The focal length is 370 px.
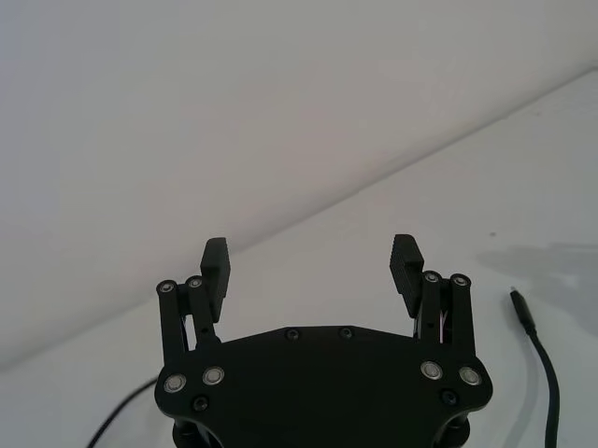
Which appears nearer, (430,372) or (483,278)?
(430,372)

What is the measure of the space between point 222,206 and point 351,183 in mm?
186

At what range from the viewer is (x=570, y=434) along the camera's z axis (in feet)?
0.775

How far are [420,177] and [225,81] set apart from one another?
30.5 cm

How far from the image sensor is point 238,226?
18.07 inches

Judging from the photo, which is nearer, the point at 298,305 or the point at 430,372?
the point at 430,372

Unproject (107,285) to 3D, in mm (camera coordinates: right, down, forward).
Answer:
(-214, 67, 412)

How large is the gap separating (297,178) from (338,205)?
0.083m

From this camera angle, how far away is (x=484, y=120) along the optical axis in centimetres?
60.6

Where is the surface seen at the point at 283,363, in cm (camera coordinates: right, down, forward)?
(-0.4, 4.1, 10.8)

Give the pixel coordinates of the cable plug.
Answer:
[520, 304]

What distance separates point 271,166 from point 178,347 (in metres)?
0.341

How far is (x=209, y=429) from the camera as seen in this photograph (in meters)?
0.092

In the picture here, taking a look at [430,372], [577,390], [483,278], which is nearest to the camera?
[430,372]

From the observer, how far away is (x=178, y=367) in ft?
0.353

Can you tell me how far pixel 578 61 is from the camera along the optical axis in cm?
67.1

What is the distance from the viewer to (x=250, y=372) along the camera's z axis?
0.105 metres

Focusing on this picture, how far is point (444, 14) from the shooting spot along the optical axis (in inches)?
19.56
